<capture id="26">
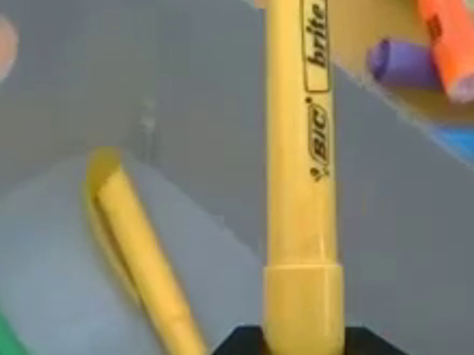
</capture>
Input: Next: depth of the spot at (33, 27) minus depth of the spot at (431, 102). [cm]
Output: -11 cm.
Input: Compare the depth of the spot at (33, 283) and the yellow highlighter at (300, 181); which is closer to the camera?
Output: The yellow highlighter at (300, 181).
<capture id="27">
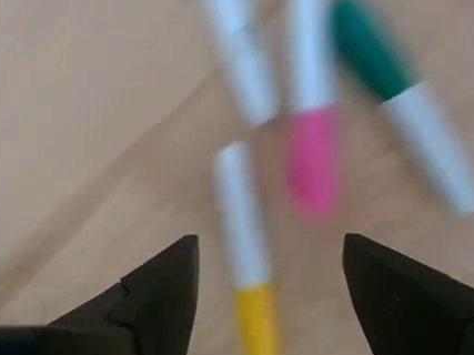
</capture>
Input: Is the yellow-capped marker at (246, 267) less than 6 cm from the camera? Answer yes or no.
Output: No.
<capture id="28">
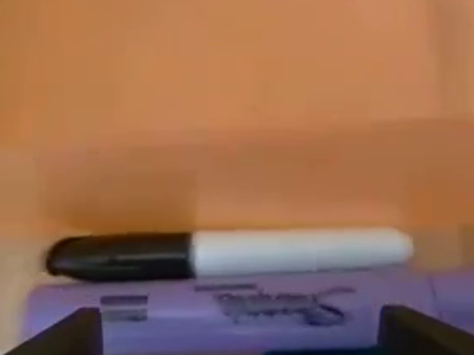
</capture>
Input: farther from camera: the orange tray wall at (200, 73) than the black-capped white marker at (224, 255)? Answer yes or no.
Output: Yes.
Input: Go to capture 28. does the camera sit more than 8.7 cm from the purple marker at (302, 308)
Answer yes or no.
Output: Yes.
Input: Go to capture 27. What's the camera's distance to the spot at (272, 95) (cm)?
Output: 13 cm.
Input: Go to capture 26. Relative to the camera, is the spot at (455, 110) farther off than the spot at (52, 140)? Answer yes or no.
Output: Yes.
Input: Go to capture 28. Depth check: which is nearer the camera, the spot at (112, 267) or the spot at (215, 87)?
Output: The spot at (112, 267).
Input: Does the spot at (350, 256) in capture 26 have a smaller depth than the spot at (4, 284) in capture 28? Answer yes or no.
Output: No.
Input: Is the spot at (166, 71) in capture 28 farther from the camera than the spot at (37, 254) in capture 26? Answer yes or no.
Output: No.
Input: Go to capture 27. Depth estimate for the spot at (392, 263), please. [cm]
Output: 8 cm.
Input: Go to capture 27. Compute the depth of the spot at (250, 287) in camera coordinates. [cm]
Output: 13 cm.
